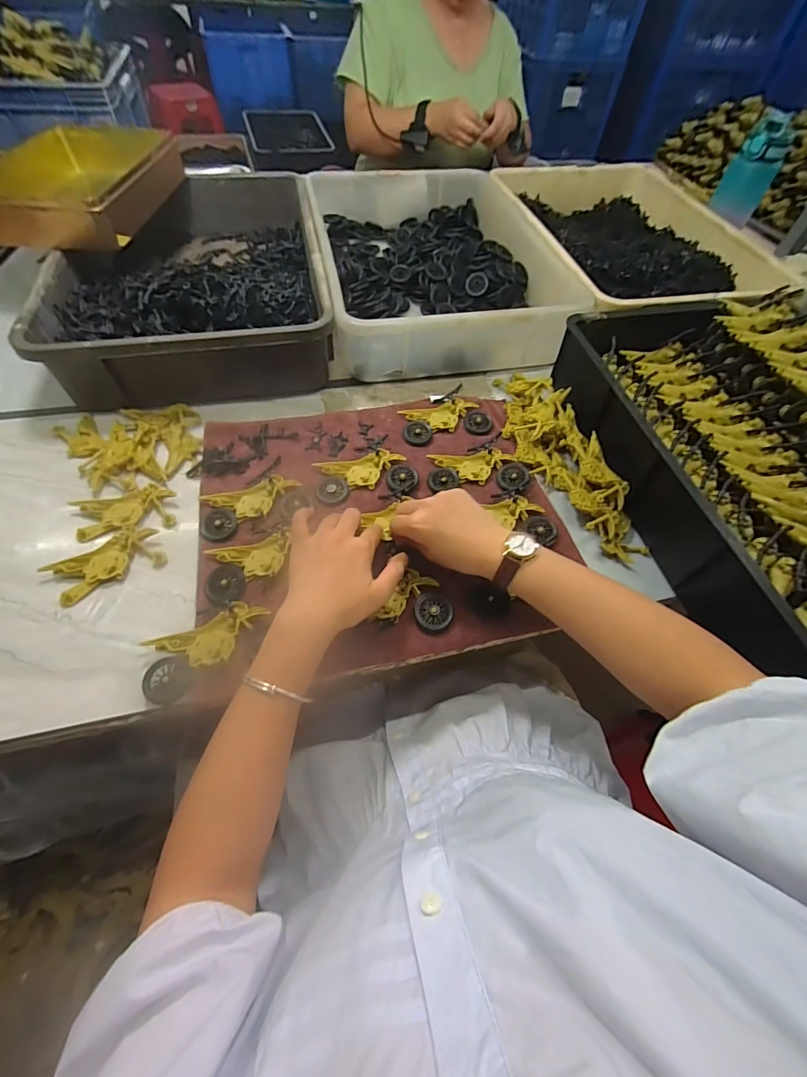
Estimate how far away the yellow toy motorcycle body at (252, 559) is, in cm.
42.4
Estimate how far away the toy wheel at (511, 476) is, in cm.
49.6
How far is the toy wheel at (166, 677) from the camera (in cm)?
35.6
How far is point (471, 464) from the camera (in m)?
0.506
